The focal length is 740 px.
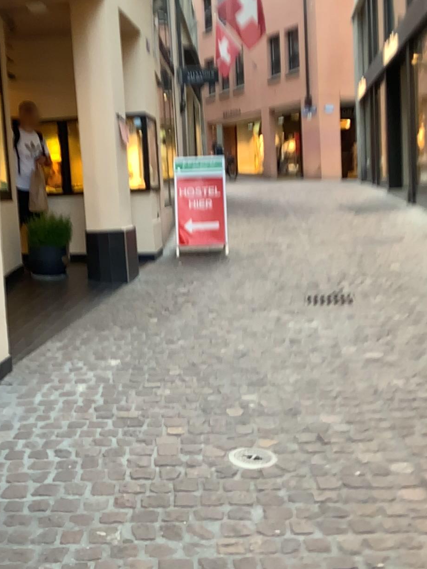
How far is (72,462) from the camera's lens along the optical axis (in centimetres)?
310

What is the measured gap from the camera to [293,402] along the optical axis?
149 inches

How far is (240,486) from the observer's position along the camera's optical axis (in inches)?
114

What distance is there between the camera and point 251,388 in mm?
3995

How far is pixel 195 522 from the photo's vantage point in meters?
2.61

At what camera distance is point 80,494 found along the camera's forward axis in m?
2.82

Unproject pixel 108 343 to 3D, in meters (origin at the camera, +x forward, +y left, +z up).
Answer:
(4.86, 0.69, -0.39)

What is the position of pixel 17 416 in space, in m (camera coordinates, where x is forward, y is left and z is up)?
(3.64, 0.97, -0.65)

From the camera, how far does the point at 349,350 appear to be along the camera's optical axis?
4605 mm

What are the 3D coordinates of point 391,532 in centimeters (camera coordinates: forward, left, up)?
(256, -59, -83)

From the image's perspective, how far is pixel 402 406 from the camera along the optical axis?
12.1 ft

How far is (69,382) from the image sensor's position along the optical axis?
4.15 meters
